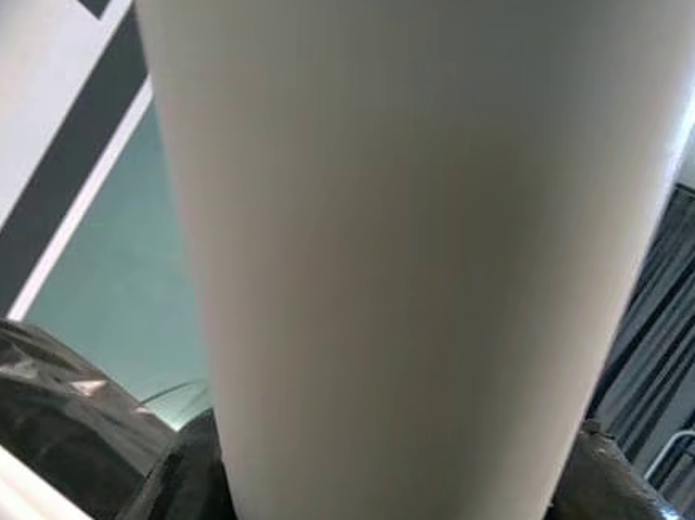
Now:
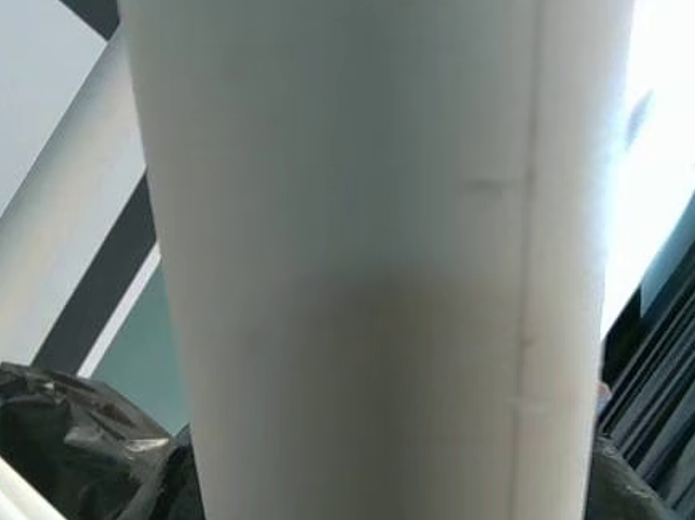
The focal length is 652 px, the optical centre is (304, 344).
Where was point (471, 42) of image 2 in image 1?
out of view
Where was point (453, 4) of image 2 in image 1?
out of view
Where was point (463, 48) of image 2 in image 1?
out of view
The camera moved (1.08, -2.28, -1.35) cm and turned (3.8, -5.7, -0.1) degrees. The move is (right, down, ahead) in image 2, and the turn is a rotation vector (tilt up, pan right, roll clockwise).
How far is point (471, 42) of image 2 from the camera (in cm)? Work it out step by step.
In image 1: out of view, so can't triangulate
Depth by eye ≈ 4.3 cm
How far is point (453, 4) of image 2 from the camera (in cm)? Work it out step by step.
In image 1: out of view, so can't triangulate
Depth by eye ≈ 4.2 cm
